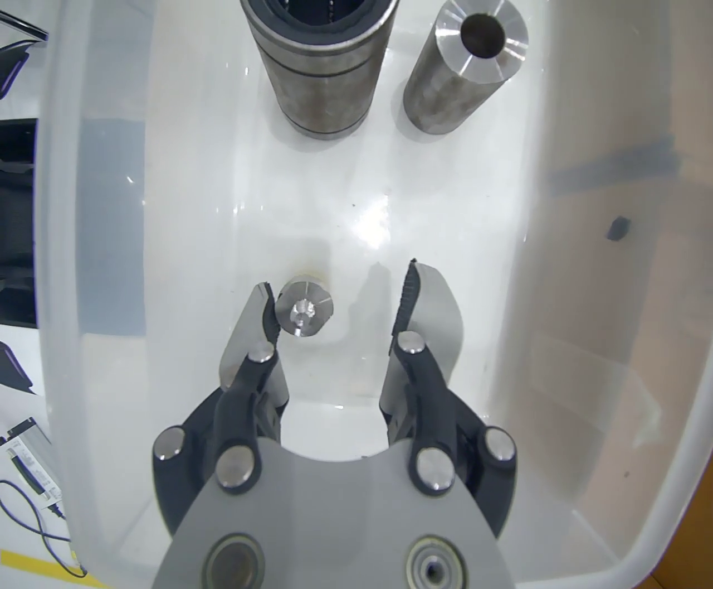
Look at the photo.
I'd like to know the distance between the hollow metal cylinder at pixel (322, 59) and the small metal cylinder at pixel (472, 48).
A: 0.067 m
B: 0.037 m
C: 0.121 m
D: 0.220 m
A
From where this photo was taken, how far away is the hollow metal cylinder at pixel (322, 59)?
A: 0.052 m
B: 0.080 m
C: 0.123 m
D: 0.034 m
B
